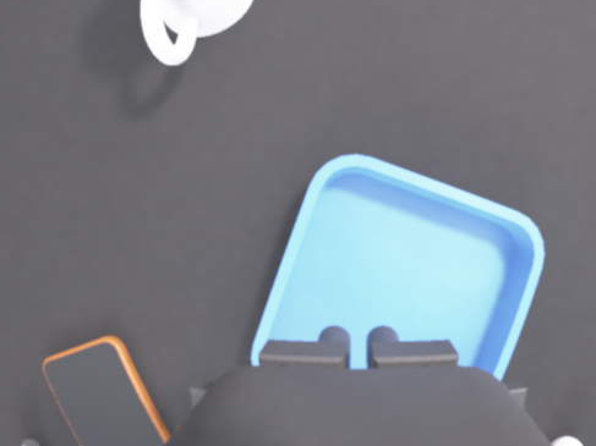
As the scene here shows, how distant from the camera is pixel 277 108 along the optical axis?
0.730 feet

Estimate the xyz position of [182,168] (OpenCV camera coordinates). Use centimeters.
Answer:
(-6.8, -3.1, 22.7)

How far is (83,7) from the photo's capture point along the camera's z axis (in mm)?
239

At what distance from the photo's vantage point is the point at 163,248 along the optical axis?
0.747 ft

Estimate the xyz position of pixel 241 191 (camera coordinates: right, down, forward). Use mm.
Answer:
(-32, -18, 224)

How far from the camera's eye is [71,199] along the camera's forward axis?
235 mm

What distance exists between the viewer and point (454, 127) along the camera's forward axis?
0.212 m

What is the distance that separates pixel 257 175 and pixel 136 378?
0.146 meters

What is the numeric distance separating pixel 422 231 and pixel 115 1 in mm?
259

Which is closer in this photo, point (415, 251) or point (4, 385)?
point (415, 251)

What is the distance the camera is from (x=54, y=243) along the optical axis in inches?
9.29

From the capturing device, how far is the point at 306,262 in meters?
0.216

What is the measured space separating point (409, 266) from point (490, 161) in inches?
3.05

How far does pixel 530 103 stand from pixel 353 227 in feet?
0.442

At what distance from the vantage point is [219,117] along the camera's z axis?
22.6cm
